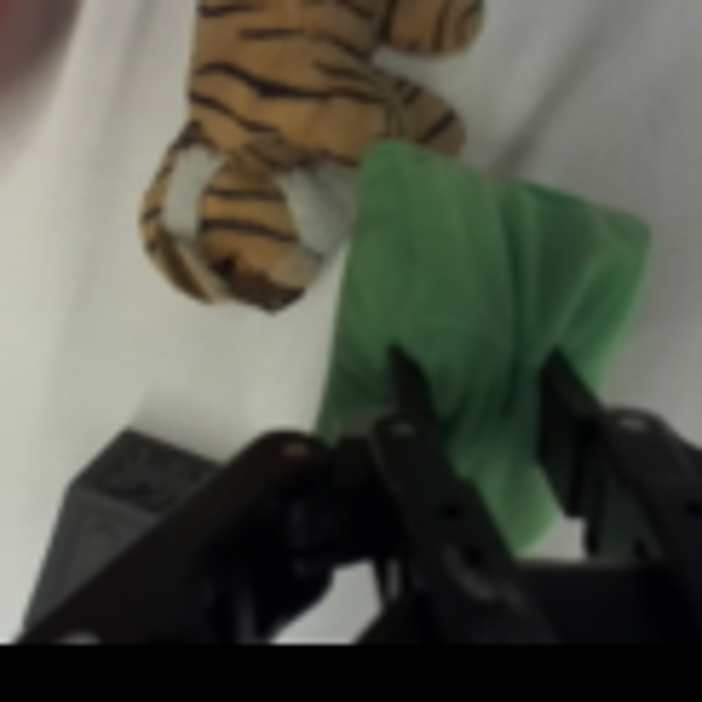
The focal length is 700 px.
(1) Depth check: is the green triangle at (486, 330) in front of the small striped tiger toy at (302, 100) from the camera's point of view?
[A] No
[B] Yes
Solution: B
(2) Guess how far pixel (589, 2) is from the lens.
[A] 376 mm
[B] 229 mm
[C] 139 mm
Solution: B
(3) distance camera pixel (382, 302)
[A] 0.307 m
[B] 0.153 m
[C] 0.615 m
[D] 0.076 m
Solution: B
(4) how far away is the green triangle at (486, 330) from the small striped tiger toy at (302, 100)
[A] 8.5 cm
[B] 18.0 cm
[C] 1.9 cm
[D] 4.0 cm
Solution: A
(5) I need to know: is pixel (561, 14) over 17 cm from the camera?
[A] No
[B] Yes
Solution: B
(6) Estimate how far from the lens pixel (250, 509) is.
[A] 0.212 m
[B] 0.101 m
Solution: B
